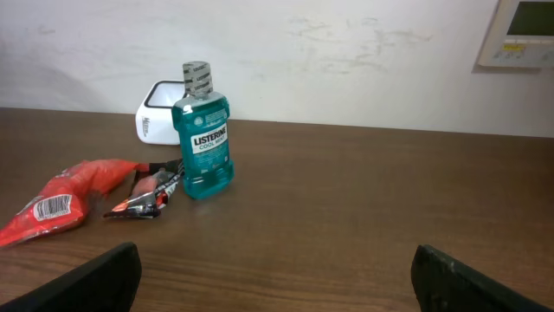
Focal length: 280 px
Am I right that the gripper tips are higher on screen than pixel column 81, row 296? yes
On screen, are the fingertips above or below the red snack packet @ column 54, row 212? below
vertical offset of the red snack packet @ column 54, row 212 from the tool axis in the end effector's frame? down by 10.5 cm
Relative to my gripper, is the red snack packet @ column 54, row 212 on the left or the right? left
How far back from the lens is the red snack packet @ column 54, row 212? 29.1 cm
